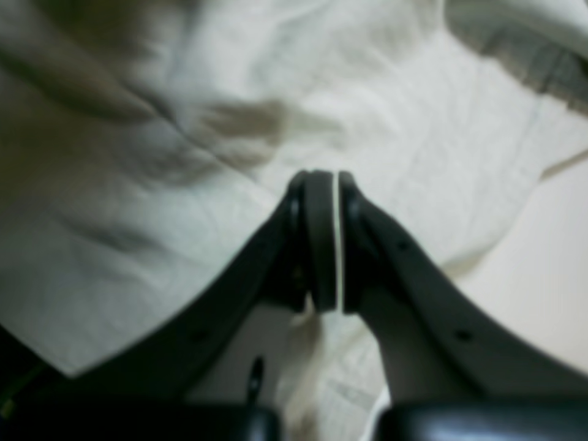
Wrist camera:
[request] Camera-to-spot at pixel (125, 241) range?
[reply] 13.7 cm
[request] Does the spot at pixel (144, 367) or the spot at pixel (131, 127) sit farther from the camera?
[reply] The spot at pixel (131, 127)
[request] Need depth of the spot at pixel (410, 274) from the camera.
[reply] 6.9 cm
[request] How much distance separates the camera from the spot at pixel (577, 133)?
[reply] 17.0 cm
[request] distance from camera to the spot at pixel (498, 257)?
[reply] 16.5 cm
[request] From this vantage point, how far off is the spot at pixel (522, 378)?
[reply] 4.4 cm
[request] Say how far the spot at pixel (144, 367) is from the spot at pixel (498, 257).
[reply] 17.1 cm
